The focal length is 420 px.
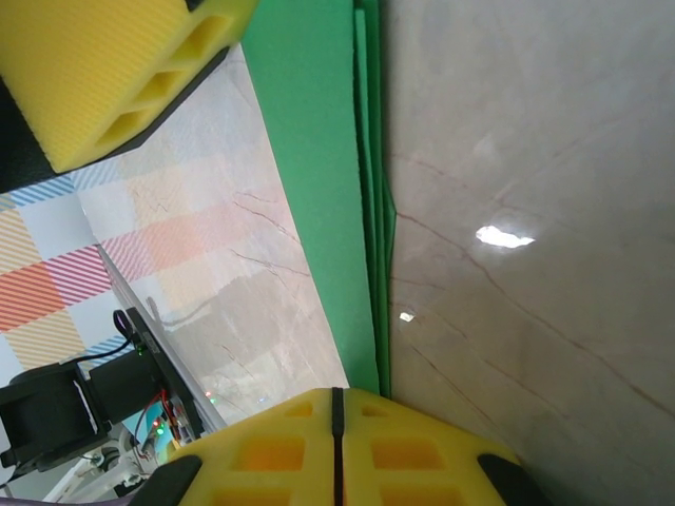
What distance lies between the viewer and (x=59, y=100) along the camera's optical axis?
6.5 centimetres

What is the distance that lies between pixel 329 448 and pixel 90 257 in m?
0.71

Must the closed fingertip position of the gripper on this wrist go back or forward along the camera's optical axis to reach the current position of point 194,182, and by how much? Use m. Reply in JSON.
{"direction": "forward", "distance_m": 0.044}

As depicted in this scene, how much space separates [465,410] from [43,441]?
0.41 m

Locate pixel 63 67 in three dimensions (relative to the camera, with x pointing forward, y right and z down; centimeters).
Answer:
(6.2, -4.1, -2.8)

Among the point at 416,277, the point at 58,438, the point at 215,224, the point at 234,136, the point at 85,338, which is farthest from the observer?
the point at 85,338

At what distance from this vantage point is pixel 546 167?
0.139 feet

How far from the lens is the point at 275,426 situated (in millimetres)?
72

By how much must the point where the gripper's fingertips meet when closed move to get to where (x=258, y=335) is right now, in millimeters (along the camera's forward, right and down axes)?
(49, -27, -7)

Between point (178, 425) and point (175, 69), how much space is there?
432 millimetres

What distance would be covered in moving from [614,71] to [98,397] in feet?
1.51

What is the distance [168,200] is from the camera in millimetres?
173

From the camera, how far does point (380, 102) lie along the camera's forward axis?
0.06m

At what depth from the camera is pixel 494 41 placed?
1.64 inches

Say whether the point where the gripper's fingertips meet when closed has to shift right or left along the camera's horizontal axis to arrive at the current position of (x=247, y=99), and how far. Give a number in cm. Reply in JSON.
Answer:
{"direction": "left", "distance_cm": 1.9}

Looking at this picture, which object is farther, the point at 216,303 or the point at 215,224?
the point at 216,303

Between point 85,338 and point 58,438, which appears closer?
point 58,438

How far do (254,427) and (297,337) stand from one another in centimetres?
4.3

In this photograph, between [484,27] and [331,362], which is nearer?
[484,27]

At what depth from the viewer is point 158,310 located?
12.97 inches

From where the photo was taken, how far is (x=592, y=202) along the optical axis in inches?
1.57

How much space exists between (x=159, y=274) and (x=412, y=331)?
8.89 inches

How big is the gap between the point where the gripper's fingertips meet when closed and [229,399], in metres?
0.15

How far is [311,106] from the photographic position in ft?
0.22

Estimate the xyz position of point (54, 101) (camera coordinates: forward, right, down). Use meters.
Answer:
(0.065, -0.044, -0.024)

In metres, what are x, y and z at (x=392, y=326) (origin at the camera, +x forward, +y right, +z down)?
(0.076, 0.011, 0.013)

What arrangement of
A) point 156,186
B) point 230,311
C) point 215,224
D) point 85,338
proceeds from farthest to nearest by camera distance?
1. point 85,338
2. point 156,186
3. point 230,311
4. point 215,224
